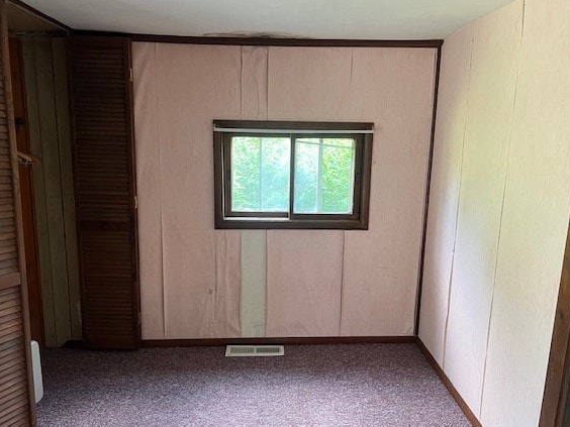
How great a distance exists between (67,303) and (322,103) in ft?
7.19

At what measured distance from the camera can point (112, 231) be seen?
2.69 meters

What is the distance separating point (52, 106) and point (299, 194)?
65.8 inches

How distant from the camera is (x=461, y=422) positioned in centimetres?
215

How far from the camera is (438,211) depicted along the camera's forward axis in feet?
8.74

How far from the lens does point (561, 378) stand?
1.48m

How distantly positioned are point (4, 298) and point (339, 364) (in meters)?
1.91

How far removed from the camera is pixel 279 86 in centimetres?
268

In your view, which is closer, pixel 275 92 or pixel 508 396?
pixel 508 396

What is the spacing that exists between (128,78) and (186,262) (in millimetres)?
1218

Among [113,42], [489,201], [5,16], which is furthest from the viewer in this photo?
[113,42]

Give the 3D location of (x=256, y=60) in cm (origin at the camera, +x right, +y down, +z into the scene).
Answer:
(-18, -96, 265)

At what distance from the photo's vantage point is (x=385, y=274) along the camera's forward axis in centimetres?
291

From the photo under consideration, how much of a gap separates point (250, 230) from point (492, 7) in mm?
1818

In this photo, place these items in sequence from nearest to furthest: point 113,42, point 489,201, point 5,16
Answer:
point 5,16 < point 489,201 < point 113,42

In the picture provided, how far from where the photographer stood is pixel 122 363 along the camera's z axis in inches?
105

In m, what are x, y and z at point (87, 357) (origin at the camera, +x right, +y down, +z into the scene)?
(-1.29, 0.95, 2.73)

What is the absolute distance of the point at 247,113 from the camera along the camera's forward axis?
8.84ft

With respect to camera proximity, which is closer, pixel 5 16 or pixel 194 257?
pixel 5 16

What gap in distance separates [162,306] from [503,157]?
2.24 m

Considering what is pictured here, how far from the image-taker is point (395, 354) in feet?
9.33

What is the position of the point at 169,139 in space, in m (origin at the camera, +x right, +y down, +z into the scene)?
(-0.74, -0.47, 2.69)
